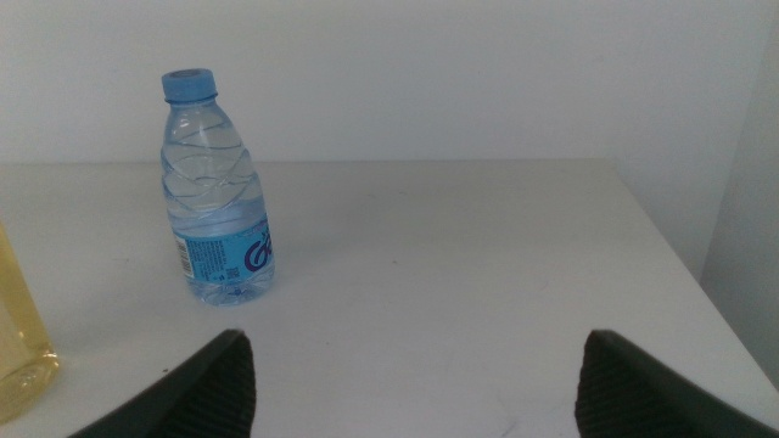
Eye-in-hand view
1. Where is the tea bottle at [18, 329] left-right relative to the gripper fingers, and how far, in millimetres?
220 mm left, roughly.
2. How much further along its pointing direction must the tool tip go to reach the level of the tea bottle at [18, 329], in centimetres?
17 cm forward.
